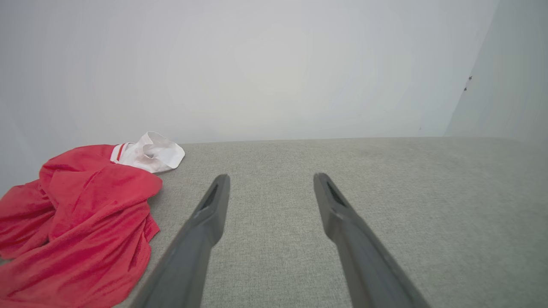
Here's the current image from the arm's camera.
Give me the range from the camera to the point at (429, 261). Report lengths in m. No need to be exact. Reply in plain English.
It's about 0.22 meters away.
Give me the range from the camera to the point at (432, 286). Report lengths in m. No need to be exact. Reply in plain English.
It's about 0.20 meters away.
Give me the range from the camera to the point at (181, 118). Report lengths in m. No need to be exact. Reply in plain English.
It's about 0.64 meters away.
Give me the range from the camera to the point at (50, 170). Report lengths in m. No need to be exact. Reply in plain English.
It's about 0.25 meters away.
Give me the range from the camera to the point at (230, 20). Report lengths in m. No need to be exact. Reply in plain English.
It's about 0.51 meters away.
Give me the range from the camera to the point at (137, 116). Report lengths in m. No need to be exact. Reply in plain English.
It's about 0.62 meters away.
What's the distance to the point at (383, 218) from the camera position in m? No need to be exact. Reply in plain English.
0.27 meters from the camera.
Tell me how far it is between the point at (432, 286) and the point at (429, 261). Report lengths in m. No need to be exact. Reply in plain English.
Looks like 0.03 meters.
